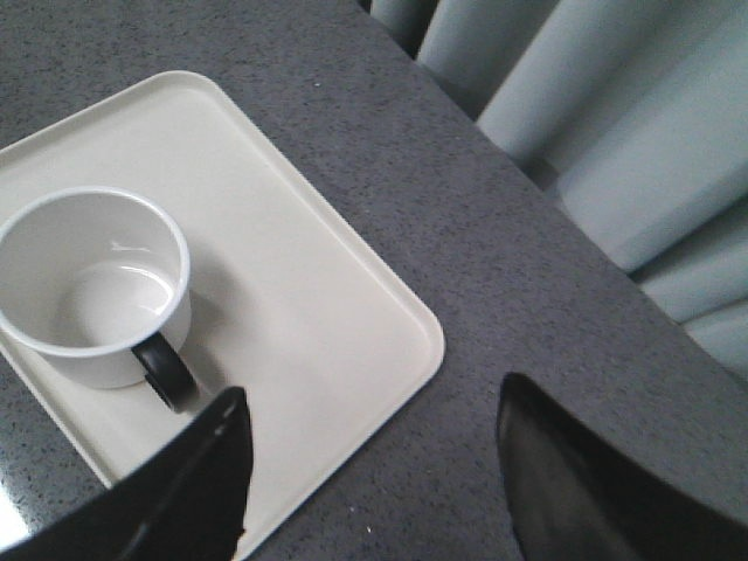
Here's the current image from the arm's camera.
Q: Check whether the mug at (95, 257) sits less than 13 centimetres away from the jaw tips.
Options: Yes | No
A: No
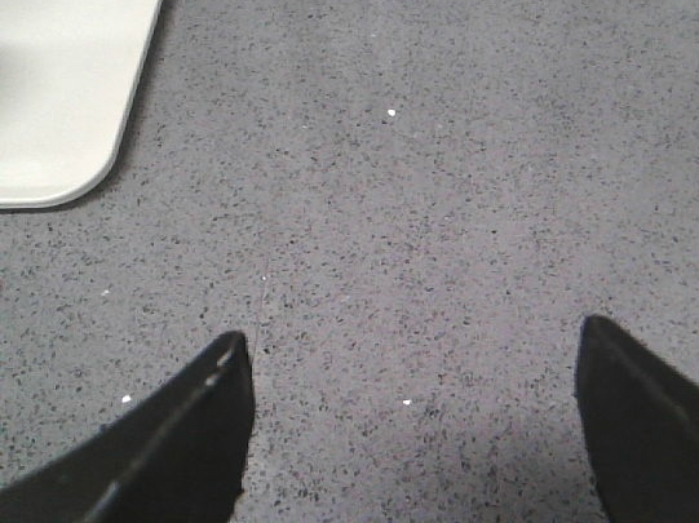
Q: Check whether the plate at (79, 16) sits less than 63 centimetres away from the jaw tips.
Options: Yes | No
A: Yes
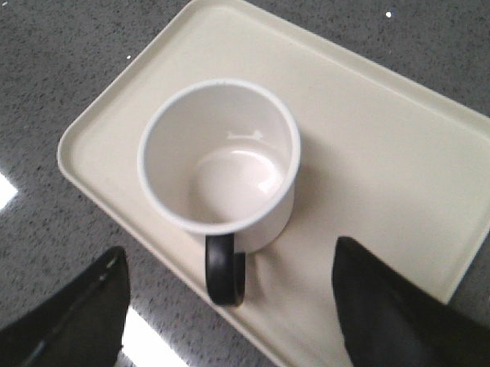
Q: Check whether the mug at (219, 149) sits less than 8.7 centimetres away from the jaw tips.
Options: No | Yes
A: No
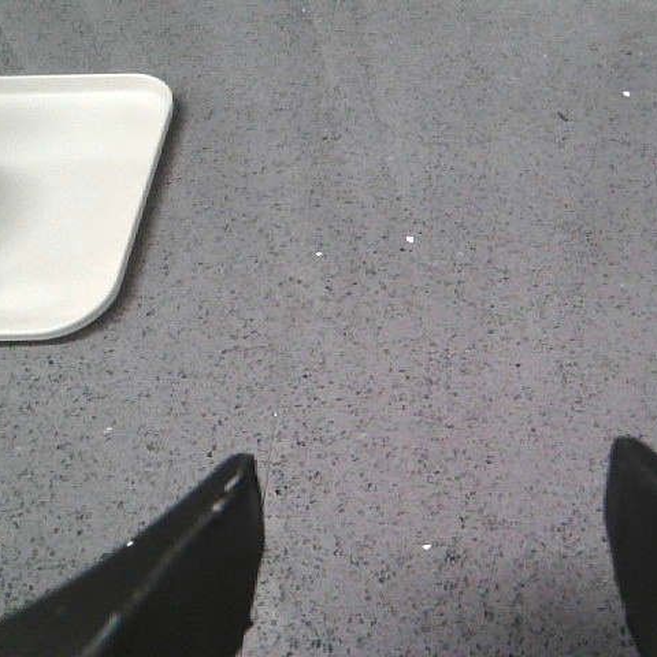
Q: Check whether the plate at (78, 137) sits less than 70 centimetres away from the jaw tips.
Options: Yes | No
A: Yes
